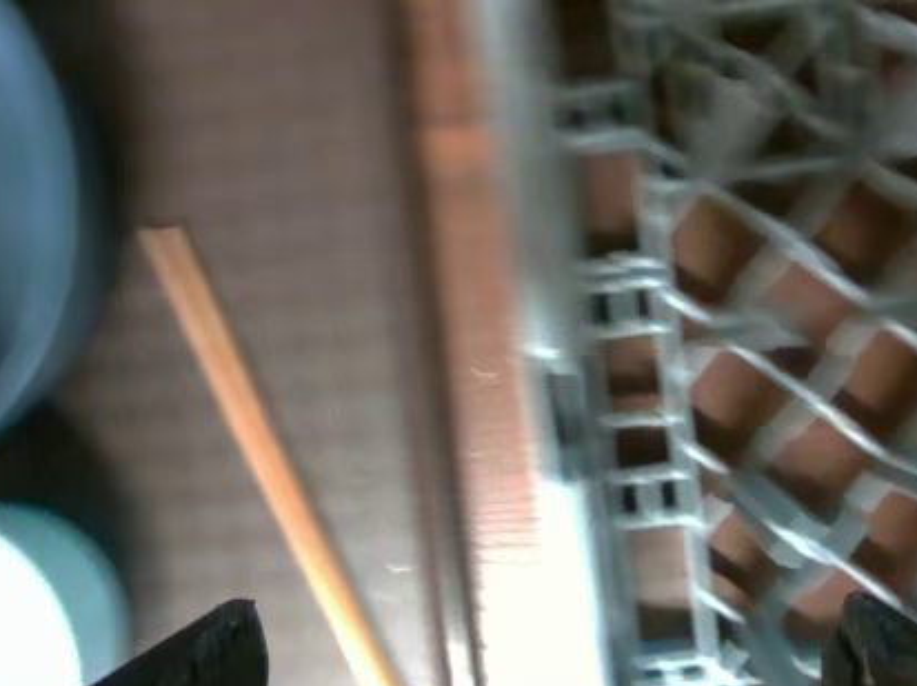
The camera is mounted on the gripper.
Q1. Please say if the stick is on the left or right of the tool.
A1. left

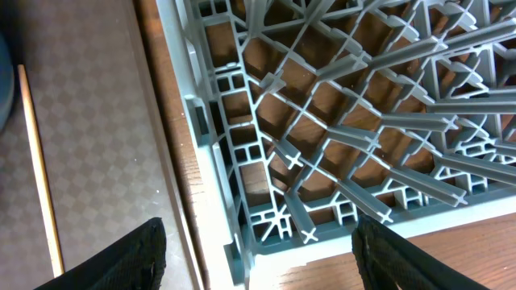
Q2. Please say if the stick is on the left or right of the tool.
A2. left

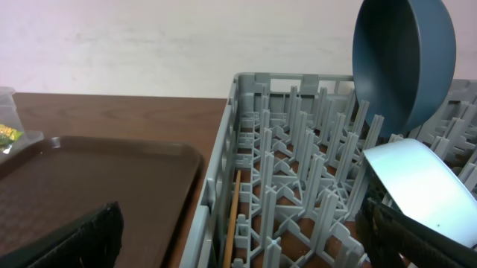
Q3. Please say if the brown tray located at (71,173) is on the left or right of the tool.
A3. left

